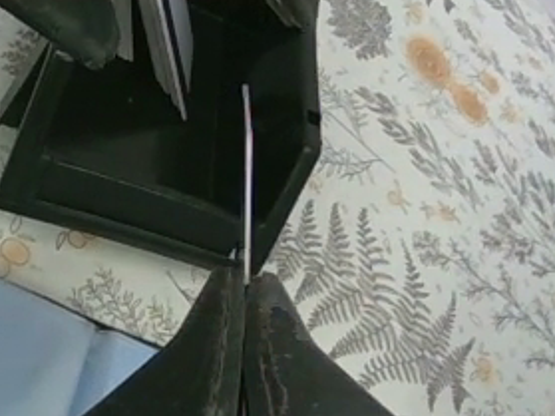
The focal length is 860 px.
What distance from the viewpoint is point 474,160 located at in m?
0.563

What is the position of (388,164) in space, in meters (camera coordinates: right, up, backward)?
(0.066, 0.026, -0.513)

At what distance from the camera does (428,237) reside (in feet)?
1.656

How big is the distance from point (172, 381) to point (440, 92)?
0.505 m

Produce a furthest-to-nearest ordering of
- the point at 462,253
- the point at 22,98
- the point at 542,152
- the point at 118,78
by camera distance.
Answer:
the point at 542,152 → the point at 462,253 → the point at 118,78 → the point at 22,98

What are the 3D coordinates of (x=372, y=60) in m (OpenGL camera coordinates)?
(0.060, 0.094, -0.549)

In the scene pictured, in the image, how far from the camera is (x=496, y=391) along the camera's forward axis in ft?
1.583

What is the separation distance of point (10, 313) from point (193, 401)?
26.0cm

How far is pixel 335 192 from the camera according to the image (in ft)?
1.567

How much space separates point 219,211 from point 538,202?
0.295 metres

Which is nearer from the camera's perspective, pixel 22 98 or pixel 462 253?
pixel 22 98

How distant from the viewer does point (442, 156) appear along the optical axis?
546 millimetres

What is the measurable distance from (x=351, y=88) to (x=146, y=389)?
0.445 metres

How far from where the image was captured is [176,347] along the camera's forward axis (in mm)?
106

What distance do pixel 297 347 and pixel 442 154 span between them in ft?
1.496

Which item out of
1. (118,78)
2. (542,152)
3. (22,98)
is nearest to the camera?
(22,98)

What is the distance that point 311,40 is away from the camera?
396 mm

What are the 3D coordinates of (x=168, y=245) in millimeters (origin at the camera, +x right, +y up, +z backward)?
(-46, -16, -362)

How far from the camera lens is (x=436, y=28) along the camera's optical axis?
606 millimetres

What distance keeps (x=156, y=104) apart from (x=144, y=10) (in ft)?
0.184

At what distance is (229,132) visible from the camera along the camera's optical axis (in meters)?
0.430
